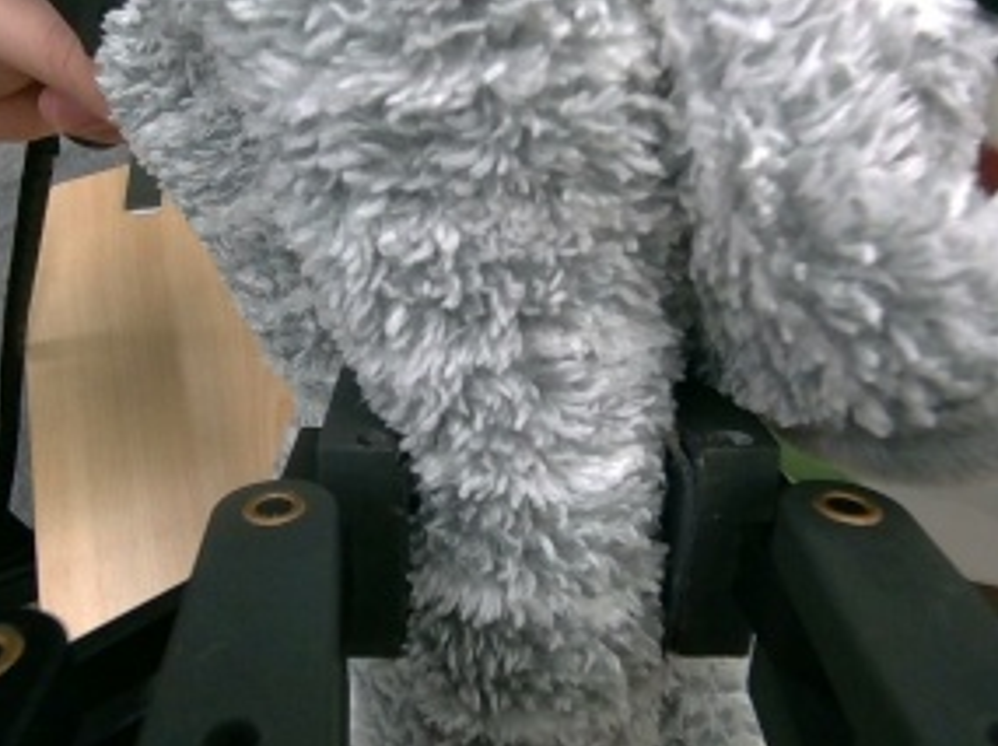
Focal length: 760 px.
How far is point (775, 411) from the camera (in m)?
0.082
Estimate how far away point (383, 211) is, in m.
0.074
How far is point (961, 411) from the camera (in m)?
0.072
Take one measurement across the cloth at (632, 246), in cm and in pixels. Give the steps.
Physical size ≈ 8.0 cm
Edge pixels: (302, 395), (989, 86)
Size in pixels = √((989 - 302)² + (395 - 86)²) = 753 px
